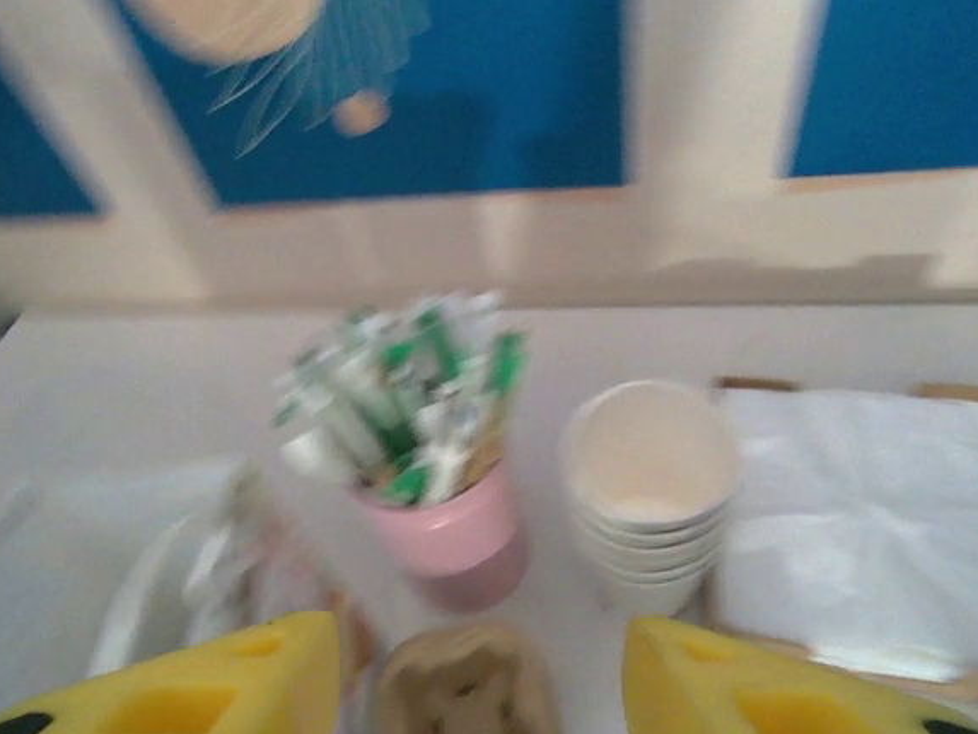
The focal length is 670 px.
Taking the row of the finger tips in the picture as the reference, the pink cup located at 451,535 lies above it.
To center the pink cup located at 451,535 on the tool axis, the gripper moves 1.7 centimetres to the left and 18.5 centimetres down.
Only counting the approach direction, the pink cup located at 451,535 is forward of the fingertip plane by 26.5 centimetres.
